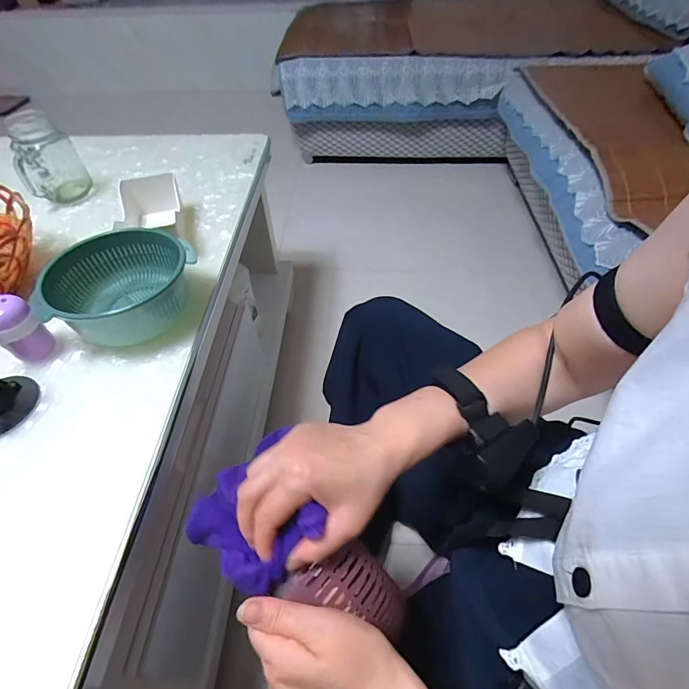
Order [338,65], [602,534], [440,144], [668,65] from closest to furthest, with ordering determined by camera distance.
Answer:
[602,534] < [668,65] < [338,65] < [440,144]

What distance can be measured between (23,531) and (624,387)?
0.50 metres

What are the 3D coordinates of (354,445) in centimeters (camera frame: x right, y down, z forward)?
(0.7, 7.8, 30.3)

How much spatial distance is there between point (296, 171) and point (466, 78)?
0.74 metres

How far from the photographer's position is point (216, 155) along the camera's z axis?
0.81 metres

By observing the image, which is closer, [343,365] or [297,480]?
[297,480]

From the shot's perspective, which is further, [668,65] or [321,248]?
[321,248]

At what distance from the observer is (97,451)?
1.349 ft

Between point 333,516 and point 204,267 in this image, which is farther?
point 204,267

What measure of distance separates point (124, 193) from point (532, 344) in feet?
2.10

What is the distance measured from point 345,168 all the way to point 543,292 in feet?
3.18

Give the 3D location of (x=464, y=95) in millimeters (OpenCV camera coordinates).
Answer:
(420, -871, 1364)

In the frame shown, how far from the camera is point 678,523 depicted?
19.2 cm

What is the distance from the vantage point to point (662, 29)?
1.24m

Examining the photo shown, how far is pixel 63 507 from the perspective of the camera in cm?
37.7

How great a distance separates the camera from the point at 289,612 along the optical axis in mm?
264

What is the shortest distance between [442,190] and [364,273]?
0.62m

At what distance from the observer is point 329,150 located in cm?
164.1

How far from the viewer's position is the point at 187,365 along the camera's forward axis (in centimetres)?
47.4

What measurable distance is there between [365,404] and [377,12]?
212.2 cm

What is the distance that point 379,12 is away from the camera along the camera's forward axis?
1846 millimetres

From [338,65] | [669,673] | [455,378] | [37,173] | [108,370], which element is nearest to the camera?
[669,673]

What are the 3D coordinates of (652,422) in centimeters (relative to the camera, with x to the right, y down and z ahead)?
(16.8, 4.3, 21.3)
